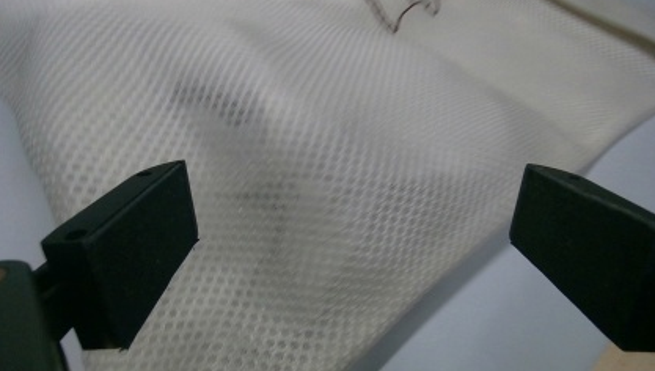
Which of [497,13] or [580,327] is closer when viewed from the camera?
[580,327]

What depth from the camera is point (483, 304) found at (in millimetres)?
141

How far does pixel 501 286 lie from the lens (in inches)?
5.76

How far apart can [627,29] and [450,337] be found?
0.903ft

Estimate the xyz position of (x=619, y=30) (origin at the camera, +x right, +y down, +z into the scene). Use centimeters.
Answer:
(22.0, -11.7, 25.3)

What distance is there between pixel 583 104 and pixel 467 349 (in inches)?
6.82

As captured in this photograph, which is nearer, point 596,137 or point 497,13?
point 596,137

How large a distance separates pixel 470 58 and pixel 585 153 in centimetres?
9.3

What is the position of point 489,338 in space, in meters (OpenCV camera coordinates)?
(0.064, 0.061, 0.134)

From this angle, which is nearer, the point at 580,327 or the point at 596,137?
the point at 580,327

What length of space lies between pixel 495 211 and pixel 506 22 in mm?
187

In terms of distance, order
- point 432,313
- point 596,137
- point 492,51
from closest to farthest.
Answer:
point 432,313
point 596,137
point 492,51

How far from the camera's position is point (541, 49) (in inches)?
9.47

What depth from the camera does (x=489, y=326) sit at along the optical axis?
0.137 m

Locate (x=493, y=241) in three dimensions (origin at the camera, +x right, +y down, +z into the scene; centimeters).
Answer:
(7.7, 2.6, 15.7)

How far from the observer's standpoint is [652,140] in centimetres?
20.3

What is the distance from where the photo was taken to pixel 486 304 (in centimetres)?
14.2

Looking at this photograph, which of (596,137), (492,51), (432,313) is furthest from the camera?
(492,51)

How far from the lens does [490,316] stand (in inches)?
5.48

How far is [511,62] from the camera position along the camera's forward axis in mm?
229

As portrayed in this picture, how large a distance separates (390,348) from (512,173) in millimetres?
93

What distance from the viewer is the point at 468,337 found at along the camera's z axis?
134 mm

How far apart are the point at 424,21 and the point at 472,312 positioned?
0.204 m
